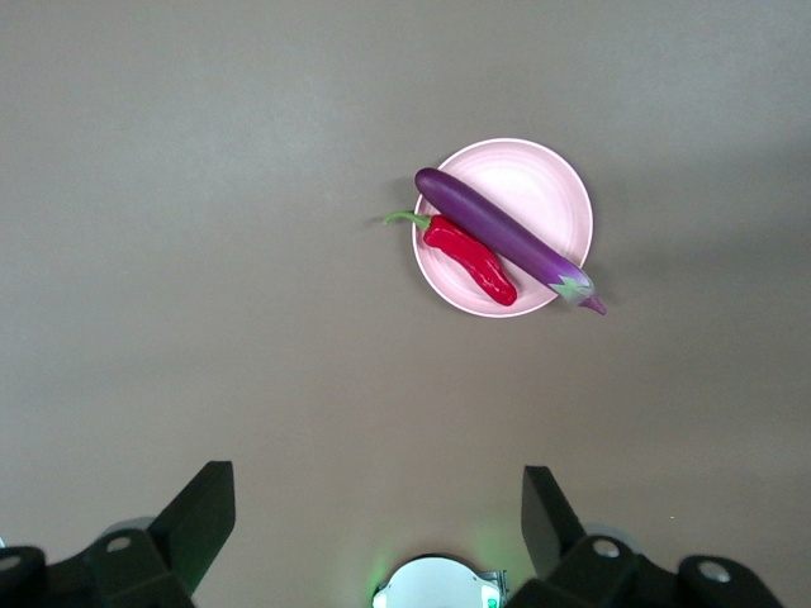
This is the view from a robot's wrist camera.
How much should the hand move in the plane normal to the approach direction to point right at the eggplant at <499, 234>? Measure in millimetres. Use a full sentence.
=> In the gripper's frame, pointing the fingers straight at the eggplant at <499, 234> calls for a shift of 105 mm right and 109 mm up.
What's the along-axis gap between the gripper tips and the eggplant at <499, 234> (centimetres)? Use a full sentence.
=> Ignoring sideways offset, the eggplant at <499, 234> is ahead of the fingertips along the gripper's pointing direction by 37 cm.
